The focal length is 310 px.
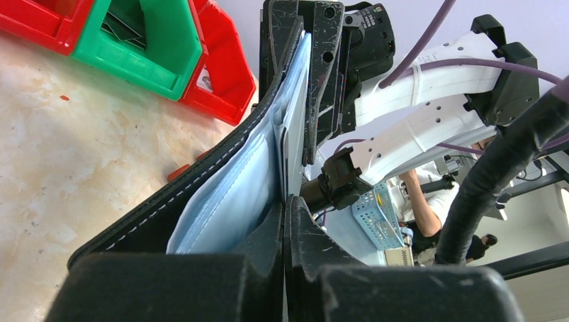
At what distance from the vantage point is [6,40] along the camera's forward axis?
250mm

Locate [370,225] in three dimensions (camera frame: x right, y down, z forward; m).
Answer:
(0.261, 0.194, 0.917)

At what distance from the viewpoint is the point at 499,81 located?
1.185 feet

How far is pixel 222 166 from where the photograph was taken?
98 millimetres

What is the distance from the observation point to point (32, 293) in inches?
7.67

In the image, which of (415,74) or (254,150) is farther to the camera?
(415,74)

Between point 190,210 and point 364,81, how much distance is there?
1.019 feet

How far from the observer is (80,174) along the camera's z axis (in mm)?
255

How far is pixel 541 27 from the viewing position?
0.683 m

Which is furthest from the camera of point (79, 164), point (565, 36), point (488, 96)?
point (565, 36)

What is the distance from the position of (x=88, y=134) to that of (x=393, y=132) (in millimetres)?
414

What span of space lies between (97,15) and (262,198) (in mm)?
252

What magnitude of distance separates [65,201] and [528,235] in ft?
16.908

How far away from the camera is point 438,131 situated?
44.7cm

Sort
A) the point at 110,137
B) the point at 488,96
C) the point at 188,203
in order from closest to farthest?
the point at 188,203 < the point at 110,137 < the point at 488,96

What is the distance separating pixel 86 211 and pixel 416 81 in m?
0.364

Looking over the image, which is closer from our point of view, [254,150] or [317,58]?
[254,150]

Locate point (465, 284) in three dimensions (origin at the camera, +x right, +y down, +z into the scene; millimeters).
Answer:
(20, 13, 32)

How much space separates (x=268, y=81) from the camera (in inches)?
9.43

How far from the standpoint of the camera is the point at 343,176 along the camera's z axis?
0.527 m

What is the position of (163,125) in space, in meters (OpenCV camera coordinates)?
(-0.146, -0.043, 0.371)

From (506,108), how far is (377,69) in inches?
7.58

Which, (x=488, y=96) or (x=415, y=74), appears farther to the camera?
(x=488, y=96)
